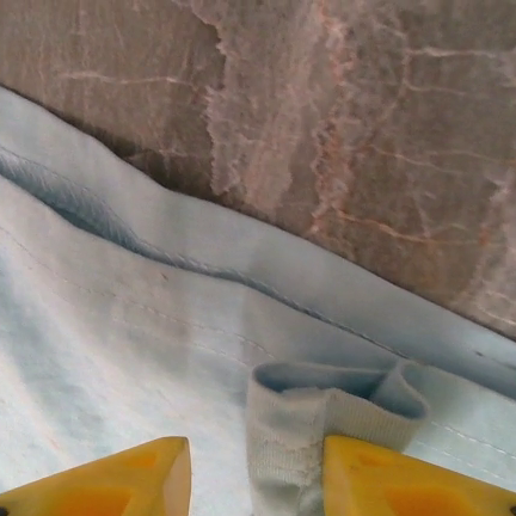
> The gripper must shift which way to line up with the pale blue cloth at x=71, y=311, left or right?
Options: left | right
left
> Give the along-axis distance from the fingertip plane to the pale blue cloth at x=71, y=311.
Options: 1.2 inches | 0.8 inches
1.2 inches
